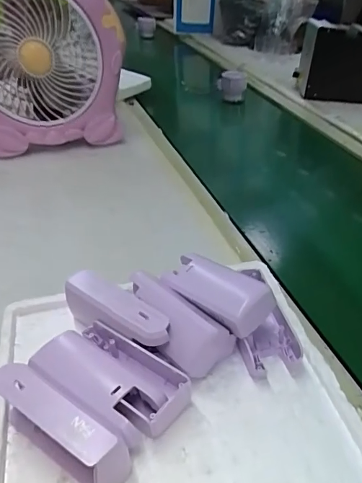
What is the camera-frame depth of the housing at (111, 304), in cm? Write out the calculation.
Opposite edges: (65, 287), (168, 340)
Real size across the line of sight ~ 9.7 cm
Apparent size = sqrt((168 - 65)**2 + (340 - 287)**2) = 116 px
Focal length ~ 420 px
Depth = focal length * real size / apparent size = 420 * 9.7 / 116 = 35.1 cm
